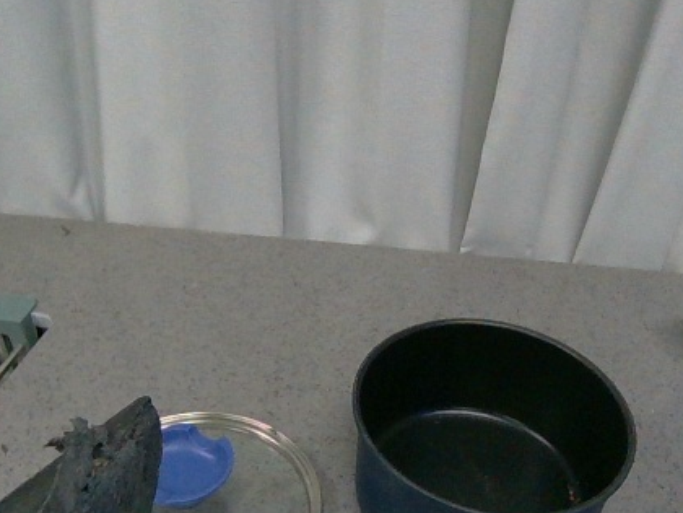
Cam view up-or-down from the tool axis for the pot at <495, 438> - down
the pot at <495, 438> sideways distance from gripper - 0.084 m right
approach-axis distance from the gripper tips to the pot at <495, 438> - 0.281 m
